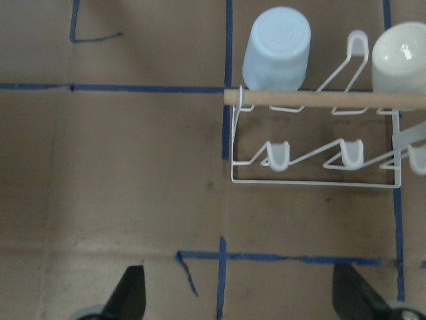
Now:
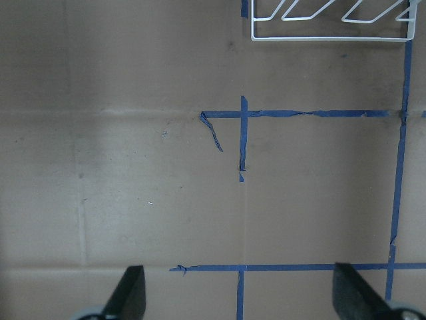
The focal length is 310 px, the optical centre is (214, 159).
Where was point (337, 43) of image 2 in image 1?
[320, 186]
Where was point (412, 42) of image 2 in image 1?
[400, 189]
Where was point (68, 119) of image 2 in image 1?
[40, 252]
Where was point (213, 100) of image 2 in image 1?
[190, 239]
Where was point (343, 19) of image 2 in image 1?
[325, 165]
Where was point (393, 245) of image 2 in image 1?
out of view
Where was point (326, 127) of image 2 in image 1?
[313, 275]
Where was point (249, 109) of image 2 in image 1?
[228, 250]
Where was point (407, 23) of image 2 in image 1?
[392, 171]
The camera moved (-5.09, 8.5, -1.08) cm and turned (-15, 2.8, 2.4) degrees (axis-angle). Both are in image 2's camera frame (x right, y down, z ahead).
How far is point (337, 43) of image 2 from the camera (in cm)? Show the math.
In image 1: (320, 186)
Lens distortion: small
Without the rotation = (320, 186) rotated by (15, -2.8, -2.4) degrees = (304, 100)
Parallax in y = 100 − 43 = 57 px
Pixels from centre = 100 − 159 = -59 px
Depth = (focal length × move down − pixels from centre × move ahead) ÷ parallax = (310 × 8.5 − (-59) × (-1.08)) ÷ 57 = (2635 − 63.72) ÷ 57 = 2571.28 ÷ 57 = 45.1 cm
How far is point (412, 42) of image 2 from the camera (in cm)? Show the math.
In image 1: (400, 189)
Lens distortion: small
Without the rotation = (400, 189) rotated by (15, -2.8, -2.4) degrees = (381, 100)
Parallax in y = 100 − 42 = 58 px
Pixels from centre = 100 − 159 = -59 px
Depth = (focal length × move down − pixels from centre × move ahead) ÷ parallax = (310 × 8.5 − (-59) × (-1.08)) ÷ 58 = (2635 − 63.72) ÷ 58 = 2571.28 ÷ 58 = 44.3 cm
